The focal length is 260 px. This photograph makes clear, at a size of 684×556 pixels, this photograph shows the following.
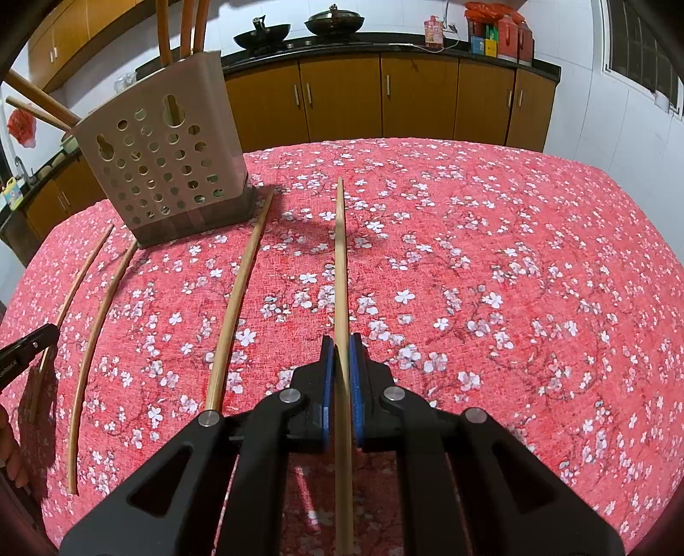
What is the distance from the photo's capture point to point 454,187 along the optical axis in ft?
0.744

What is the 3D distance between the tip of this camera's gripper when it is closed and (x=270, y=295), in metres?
0.059

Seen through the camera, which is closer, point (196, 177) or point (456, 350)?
point (456, 350)

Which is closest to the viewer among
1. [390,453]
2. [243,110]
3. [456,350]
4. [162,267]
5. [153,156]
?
[390,453]

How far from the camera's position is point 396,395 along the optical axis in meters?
0.078

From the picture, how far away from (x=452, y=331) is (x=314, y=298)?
80mm

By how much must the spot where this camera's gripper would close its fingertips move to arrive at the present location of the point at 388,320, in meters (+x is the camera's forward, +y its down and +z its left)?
(0.012, -0.013, -0.025)

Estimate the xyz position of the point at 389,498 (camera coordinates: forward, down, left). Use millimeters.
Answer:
(82, 94, -20)

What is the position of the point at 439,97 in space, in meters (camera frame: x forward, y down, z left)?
(1.067, -0.932, -0.505)

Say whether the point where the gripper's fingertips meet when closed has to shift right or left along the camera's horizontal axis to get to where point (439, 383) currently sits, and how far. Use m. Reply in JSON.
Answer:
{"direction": "right", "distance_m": 0.046}

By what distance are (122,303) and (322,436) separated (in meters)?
0.203

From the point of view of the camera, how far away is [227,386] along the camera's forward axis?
12.1cm

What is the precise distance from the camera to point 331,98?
3.493 feet

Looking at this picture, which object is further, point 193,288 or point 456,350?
point 193,288

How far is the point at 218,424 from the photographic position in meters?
0.063

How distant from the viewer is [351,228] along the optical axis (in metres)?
0.194

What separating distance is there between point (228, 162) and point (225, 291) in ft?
0.321

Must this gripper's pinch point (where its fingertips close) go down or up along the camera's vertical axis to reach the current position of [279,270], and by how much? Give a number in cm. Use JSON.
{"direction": "up", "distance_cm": 4.1}

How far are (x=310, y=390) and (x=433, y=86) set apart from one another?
1454mm

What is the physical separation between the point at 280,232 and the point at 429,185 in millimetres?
144

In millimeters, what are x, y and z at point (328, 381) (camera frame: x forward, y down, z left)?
(89, 37, 5)

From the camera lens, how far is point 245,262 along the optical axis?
0.565 feet

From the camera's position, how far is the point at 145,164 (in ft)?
0.489

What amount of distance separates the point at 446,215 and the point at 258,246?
5.88 inches

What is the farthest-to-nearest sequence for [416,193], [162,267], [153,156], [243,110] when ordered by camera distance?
[243,110], [416,193], [162,267], [153,156]

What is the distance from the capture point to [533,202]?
21.1cm

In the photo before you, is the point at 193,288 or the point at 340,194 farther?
the point at 340,194
